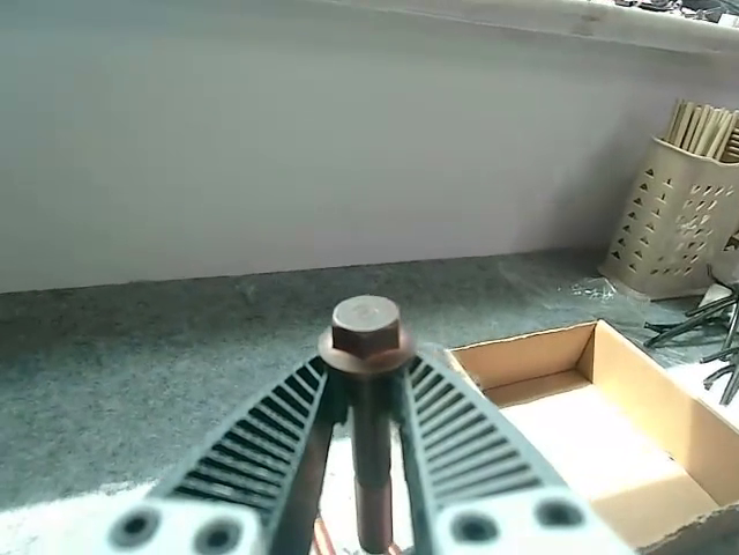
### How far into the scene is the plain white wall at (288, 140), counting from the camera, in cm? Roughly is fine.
About 43 centimeters

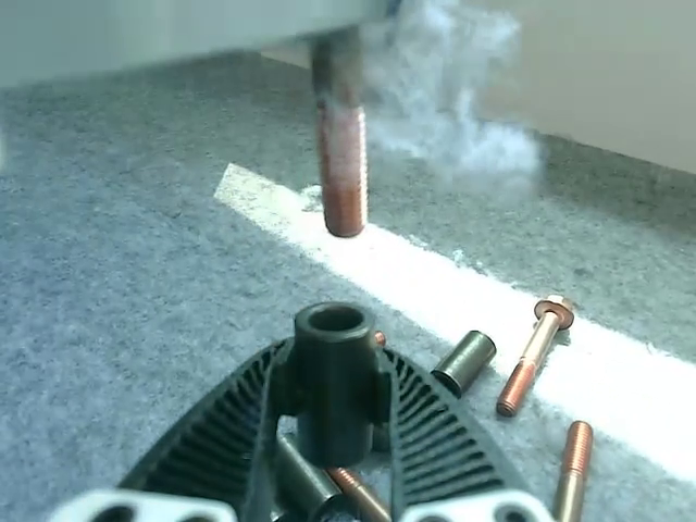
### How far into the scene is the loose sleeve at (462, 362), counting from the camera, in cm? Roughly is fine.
About 23 centimeters

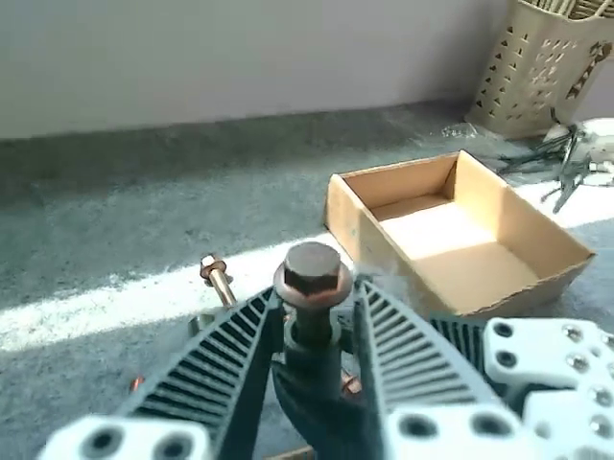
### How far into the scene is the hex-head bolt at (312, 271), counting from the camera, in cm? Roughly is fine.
About 11 centimeters

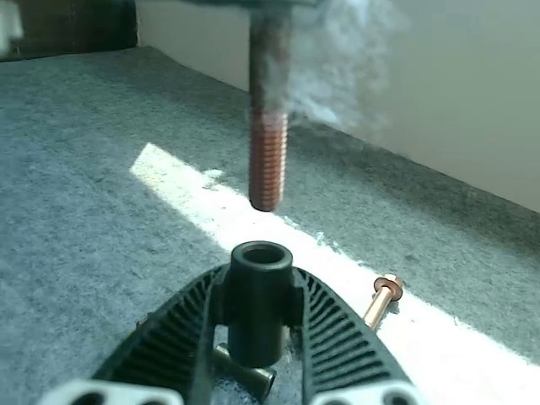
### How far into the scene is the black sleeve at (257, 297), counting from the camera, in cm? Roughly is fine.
About 12 centimeters

